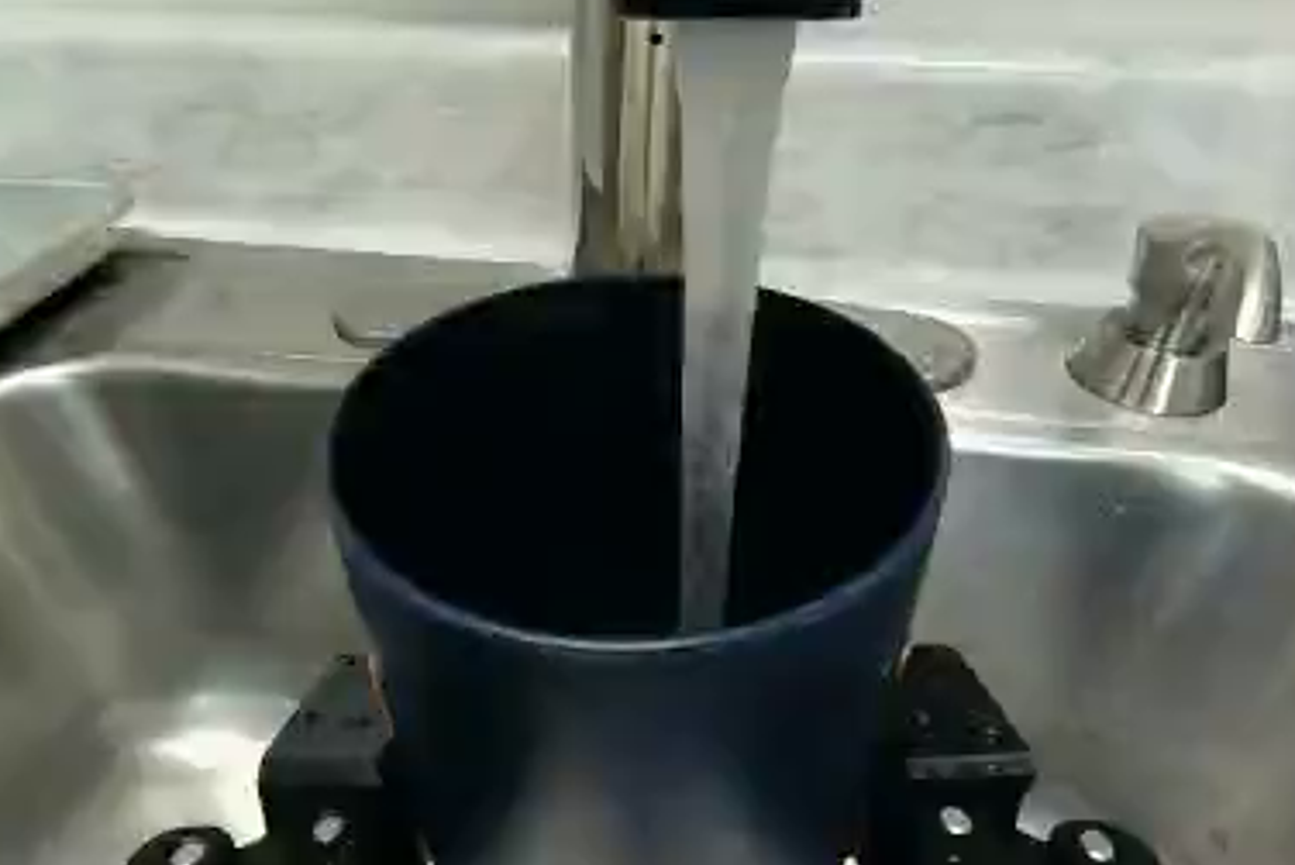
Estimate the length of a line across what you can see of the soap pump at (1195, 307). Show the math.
Actual size: about 7.0 cm
Opposite edges: (1137, 411), (1242, 226)
Apparent size = sqrt((1242 - 1137)^2 + (411 - 226)^2) = 213 px
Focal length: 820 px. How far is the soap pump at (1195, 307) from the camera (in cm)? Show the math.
Distance = focal length * actual size / apparent size = 820 * 7.0 / 213 = 26.9 cm
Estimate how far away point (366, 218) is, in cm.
41.3
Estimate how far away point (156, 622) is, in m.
0.394
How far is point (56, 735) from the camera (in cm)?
37.1
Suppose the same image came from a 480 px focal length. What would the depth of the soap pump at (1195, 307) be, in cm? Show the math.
Distance = focal length * actual size / apparent size = 480 * 7.0 / 213 = 15.8 cm
